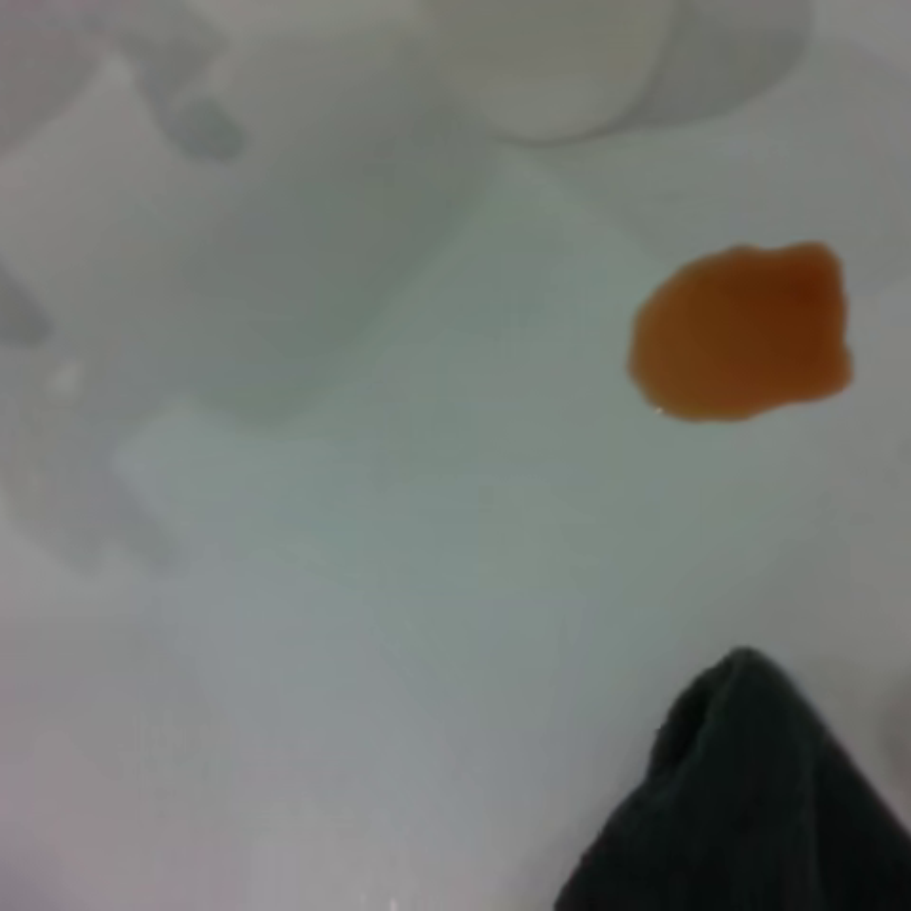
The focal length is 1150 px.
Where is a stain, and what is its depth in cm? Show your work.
Location: (741, 333)
Edge pixels: (632, 342), (844, 325)
Span in pixels = √((844 − 632)² + (342 − 325)²) = 213 px
Real span ≈ 4.5 cm
Depth = focal length × real span ÷ span in pixels = 1150 × 4.5 ÷ 213 = 24.3 cm
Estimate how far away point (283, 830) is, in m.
0.228
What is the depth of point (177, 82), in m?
0.285
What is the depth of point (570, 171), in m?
0.266
